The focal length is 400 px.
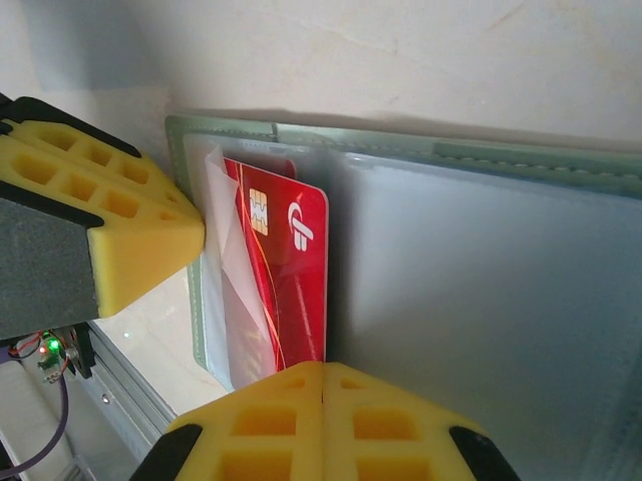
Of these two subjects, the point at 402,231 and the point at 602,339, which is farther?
the point at 402,231

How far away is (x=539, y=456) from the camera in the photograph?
3.30 inches

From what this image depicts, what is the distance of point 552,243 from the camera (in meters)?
0.070

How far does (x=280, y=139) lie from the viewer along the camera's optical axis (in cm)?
10.7

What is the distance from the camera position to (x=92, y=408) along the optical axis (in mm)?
415

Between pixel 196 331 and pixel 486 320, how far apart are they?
0.128 m

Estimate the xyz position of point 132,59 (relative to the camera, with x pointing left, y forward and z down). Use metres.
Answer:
(0.069, 0.145, -0.067)

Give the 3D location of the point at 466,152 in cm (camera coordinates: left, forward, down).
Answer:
(-2.8, 7.5, -1.7)

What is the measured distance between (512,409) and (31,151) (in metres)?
0.140

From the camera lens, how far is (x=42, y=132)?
120 mm

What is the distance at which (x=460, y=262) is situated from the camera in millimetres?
83

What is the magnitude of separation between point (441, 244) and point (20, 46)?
25.8cm

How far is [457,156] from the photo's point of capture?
0.252 ft

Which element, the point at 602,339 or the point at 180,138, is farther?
the point at 180,138

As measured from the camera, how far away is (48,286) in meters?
0.112

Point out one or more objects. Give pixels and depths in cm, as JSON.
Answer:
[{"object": "card holder", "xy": [482, 302], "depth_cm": 8.2}, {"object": "red card", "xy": [292, 282], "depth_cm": 9.7}]

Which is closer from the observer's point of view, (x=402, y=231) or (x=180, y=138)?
(x=402, y=231)

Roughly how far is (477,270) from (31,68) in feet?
0.847
